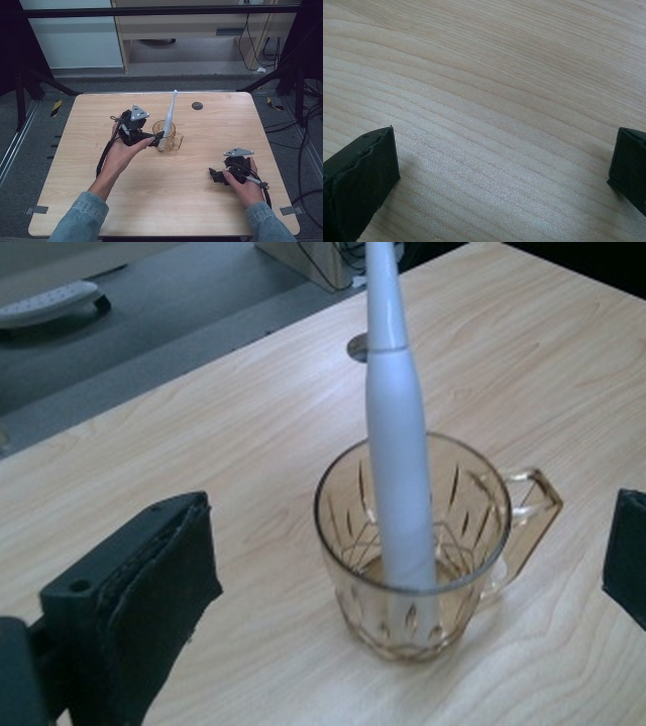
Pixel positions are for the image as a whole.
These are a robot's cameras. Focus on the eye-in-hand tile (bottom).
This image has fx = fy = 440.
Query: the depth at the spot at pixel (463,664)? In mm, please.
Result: 223 mm or so.
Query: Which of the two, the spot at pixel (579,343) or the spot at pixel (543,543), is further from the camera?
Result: The spot at pixel (579,343) is deeper.
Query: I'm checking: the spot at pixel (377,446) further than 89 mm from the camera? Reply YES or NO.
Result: YES
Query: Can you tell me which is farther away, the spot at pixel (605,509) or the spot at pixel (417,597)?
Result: I think the spot at pixel (605,509).
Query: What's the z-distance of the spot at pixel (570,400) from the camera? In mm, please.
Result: 330 mm or so.
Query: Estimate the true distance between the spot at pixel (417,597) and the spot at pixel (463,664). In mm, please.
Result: I'd say 96 mm.
